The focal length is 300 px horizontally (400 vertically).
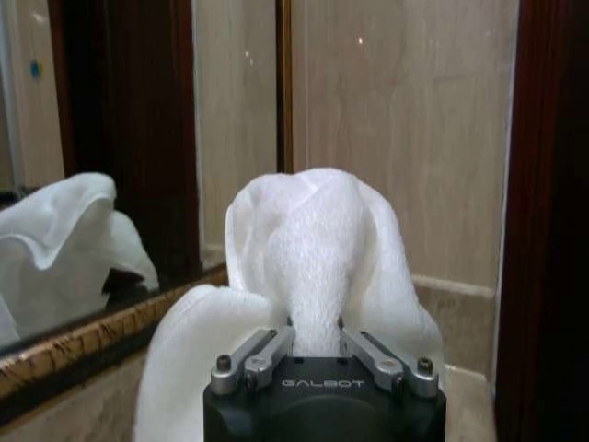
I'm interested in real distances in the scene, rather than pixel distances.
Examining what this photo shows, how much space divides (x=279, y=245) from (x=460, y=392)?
43.4cm

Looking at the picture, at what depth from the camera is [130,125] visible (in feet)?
3.596

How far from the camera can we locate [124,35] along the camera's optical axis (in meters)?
1.065

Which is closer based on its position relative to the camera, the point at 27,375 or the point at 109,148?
the point at 27,375

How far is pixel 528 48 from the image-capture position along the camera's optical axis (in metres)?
0.455

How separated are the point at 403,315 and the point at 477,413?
0.353 m

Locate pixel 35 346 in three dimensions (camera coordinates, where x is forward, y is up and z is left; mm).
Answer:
(243, -75, 212)

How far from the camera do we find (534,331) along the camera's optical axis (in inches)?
18.70

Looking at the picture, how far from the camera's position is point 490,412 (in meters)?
0.455

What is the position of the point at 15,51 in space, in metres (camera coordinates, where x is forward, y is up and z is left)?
(1.296, 0.559, 1.210)

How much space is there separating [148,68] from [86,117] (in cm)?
32.4

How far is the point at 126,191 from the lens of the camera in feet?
3.716

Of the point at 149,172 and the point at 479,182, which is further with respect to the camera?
the point at 149,172

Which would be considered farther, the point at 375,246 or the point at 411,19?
the point at 411,19

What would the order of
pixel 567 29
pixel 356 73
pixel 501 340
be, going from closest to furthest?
pixel 567 29 < pixel 501 340 < pixel 356 73

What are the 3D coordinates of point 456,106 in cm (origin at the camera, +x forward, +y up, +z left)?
(53.6, 15.9, -28.9)

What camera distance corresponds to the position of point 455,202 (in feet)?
1.788

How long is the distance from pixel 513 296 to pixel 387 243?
38.5cm

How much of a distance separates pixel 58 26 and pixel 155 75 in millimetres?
420

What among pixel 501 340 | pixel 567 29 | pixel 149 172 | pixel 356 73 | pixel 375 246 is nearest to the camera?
pixel 375 246

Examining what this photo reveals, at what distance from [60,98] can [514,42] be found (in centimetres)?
139.5

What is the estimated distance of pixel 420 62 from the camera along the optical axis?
0.562 metres

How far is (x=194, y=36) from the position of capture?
815mm
